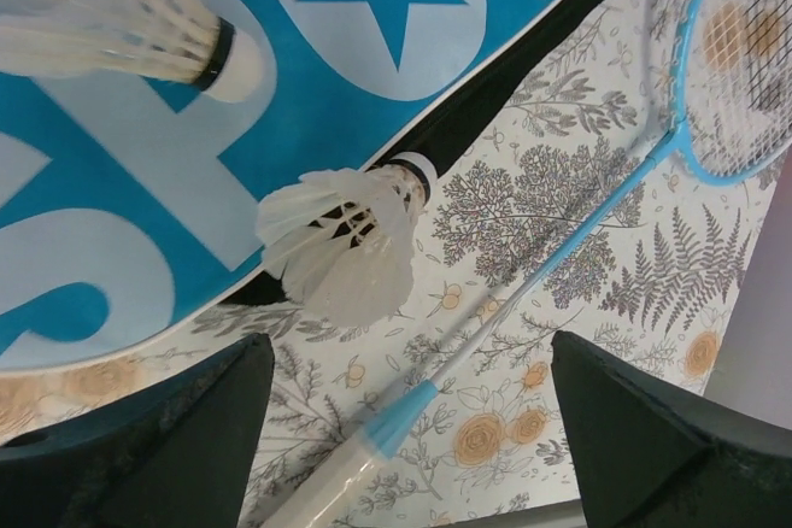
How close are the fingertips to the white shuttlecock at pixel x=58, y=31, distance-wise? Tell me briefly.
Something like 0.130 metres.
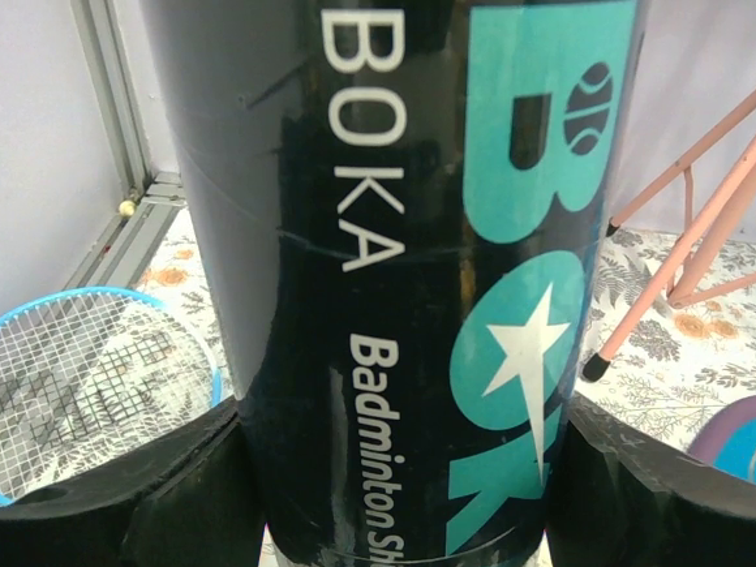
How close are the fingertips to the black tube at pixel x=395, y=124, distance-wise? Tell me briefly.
Something like 0.097 metres.
